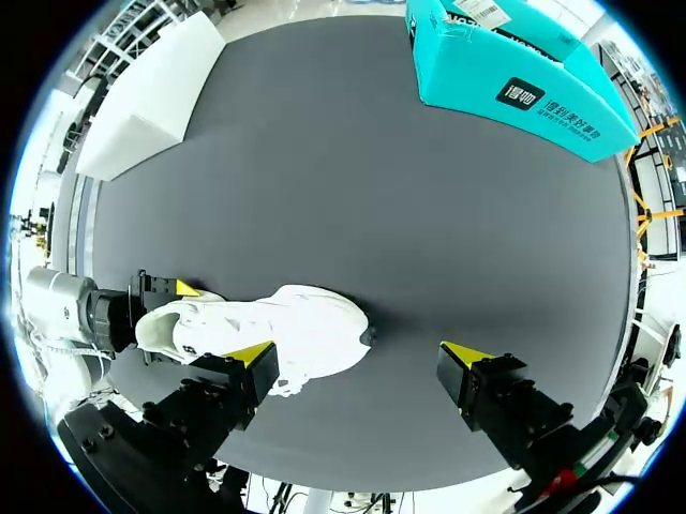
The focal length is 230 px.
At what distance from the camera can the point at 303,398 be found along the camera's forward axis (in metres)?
0.270

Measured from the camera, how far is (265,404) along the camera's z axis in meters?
0.273

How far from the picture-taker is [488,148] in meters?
0.248

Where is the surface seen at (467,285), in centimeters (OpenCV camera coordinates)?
(13.5, 2.7, 25.6)

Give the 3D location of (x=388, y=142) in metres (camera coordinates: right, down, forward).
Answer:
(0.037, -0.153, 0.255)

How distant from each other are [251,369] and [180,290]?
9.80 inches

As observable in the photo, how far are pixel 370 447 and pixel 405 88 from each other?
1.799 ft

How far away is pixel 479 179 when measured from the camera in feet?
0.824

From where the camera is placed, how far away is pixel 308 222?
10.35 inches

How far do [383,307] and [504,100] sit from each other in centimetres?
32.2

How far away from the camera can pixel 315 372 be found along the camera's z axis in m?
0.204

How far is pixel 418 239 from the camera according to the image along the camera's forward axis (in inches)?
10.13

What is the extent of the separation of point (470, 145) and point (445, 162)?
0.052 metres

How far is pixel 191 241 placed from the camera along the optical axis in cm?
27.2

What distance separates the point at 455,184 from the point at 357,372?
0.880 feet

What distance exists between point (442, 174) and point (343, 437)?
400 mm

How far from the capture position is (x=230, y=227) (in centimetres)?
26.8

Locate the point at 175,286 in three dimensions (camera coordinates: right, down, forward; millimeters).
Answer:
(-242, 30, 223)
